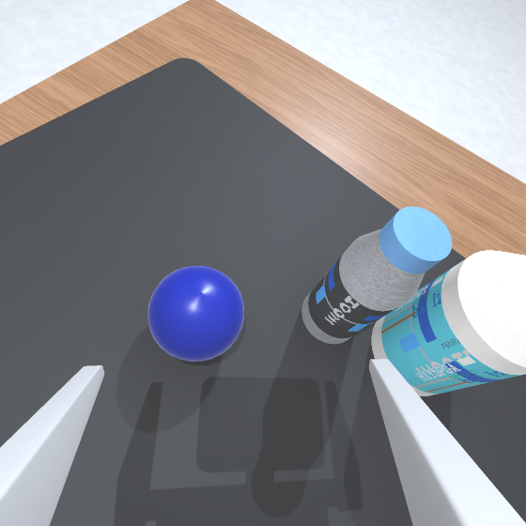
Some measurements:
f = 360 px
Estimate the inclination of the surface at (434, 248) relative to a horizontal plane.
0°
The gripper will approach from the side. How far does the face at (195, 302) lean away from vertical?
80°
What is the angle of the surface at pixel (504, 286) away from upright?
37°
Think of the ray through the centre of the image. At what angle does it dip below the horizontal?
59°
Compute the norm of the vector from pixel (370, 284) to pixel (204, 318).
9 centimetres
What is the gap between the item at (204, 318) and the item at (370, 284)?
5 centimetres
